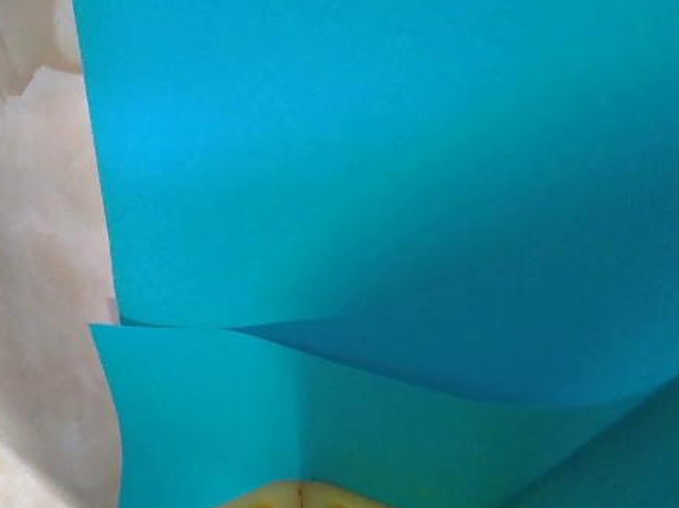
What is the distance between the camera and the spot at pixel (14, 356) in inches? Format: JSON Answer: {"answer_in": 6}
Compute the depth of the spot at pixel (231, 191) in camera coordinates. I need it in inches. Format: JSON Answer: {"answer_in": 4}
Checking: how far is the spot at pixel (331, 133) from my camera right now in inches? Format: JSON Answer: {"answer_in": 3}
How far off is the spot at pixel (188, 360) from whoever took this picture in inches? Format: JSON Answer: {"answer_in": 4}
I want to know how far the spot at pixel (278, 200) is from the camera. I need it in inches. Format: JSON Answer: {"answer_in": 3}
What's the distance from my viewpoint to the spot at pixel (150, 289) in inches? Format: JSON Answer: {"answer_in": 4}
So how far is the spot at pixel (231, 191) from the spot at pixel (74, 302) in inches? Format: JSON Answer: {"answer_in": 2}
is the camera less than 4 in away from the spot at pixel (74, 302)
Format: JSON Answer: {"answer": false}
